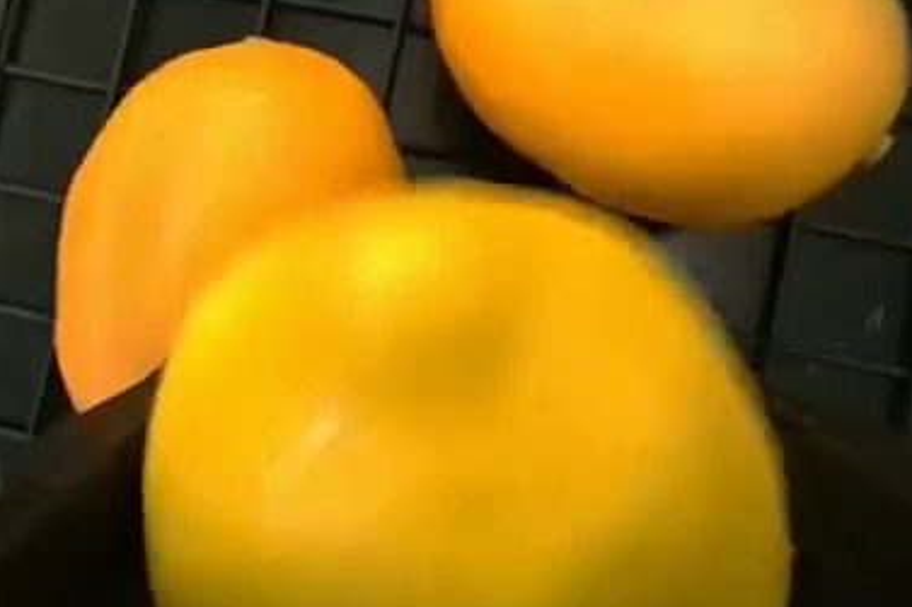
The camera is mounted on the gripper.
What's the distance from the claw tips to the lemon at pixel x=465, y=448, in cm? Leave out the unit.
4.1
